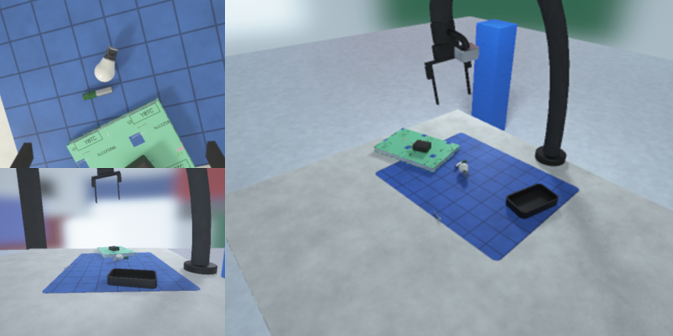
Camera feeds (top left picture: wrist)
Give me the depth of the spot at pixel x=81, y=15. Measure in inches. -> 13.1 inches
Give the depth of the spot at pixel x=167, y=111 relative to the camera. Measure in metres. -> 0.353 metres
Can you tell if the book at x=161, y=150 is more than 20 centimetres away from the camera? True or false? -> true
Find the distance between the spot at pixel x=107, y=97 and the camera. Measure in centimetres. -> 35.9 centimetres
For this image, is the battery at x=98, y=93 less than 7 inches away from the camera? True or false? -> false
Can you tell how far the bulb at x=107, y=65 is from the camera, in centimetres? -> 32.2 centimetres
